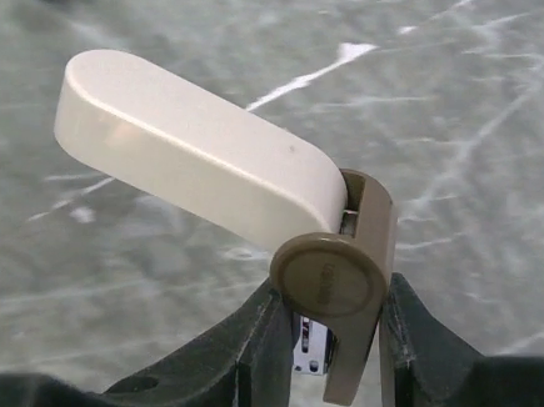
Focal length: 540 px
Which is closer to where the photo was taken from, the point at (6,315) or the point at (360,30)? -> The point at (6,315).
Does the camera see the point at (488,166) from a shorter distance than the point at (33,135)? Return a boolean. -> False
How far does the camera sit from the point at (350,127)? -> About 30.0 centimeters.
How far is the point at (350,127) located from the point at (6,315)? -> About 18.9 centimeters.
